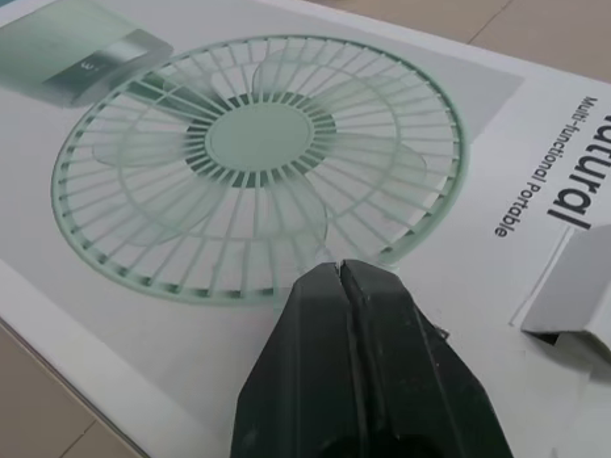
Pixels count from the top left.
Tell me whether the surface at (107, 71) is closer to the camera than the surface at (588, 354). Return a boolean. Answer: False
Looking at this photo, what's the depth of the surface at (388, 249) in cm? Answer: 10.8
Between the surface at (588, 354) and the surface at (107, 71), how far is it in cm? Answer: 15.4
